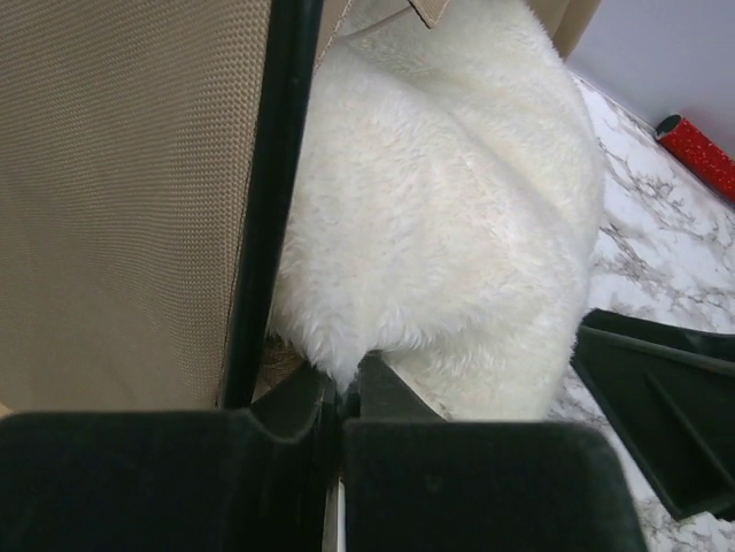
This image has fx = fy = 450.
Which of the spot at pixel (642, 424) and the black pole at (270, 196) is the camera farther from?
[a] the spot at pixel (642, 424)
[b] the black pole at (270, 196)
a
